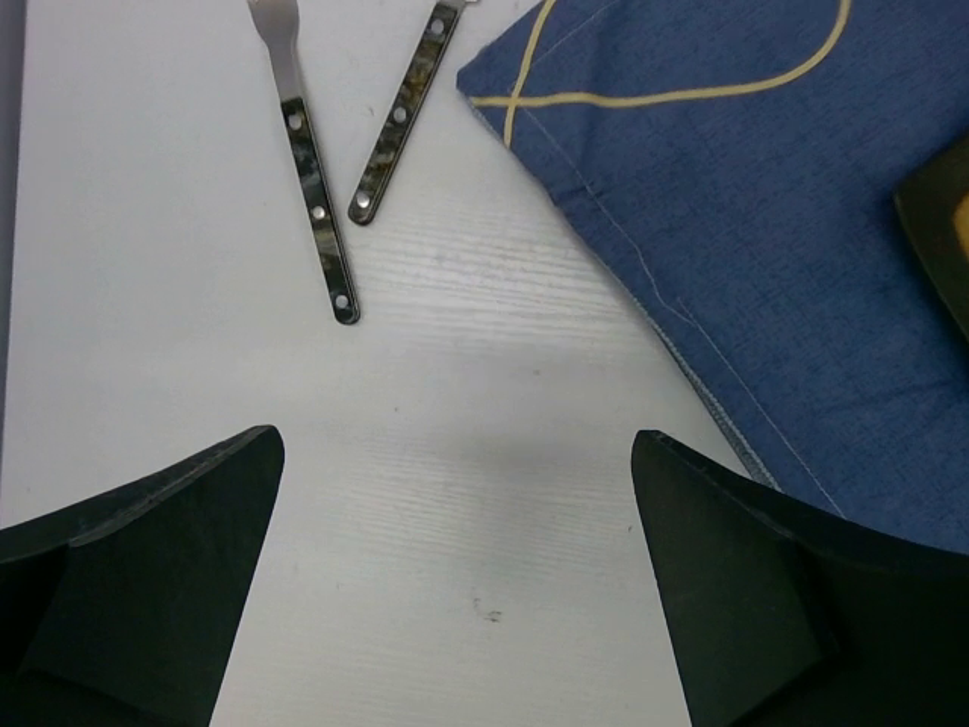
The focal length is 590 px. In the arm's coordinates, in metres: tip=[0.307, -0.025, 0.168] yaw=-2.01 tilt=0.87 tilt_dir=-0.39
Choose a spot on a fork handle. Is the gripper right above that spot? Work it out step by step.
Fork handle: pixel (321, 211)
Going straight down, the gripper lands at: (487, 402)
Gap right in the picture ~ -0.084 m
Gap up in the picture ~ 0.096 m
Picture right, in the arm's axes = (cos(yaw), sin(yaw)) = (cos(-2.01), sin(-2.01)) = (-0.425, -0.905)
Picture up, in the arm's axes = (-sin(yaw), cos(yaw)) = (0.905, -0.425)
Move = gap right * picture right + gap up * picture up = -0.084 * (-0.425, -0.905) + 0.096 * (0.905, -0.425) = (0.123, 0.035) m
Target = tip + move = (0.307, -0.025) + (0.123, 0.035) = (0.430, 0.010) m
Distance to move = sqrt(0.123**2 + 0.035**2) = 0.128 m
Lined up (within 0.02 m)? 0.128 >= 0.02, so no
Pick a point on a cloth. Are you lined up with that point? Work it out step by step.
Cloth: pixel (732, 197)
Going straight down, the gripper lands at: (487, 402)
Gap right in the picture ~ 0.117 m
Gap up in the picture ~ 0.100 m
Picture right, in the arm's axes = (cos(yaw), sin(yaw)) = (cos(-2.01), sin(-2.01)) = (-0.425, -0.905)
Picture up, in the arm's axes = (-sin(yaw), cos(yaw)) = (0.905, -0.425)
Move = gap right * picture right + gap up * picture up = 0.117 * (-0.425, -0.905) + 0.100 * (0.905, -0.425) = (0.041, -0.148) m
Target = tip + move = (0.307, -0.025) + (0.041, -0.148) = (0.348, -0.173) m
Distance to move = sqrt(0.041**2 + (-0.148)**2) = 0.154 m
Lined up (within 0.02 m)? 0.154 >= 0.02, so no
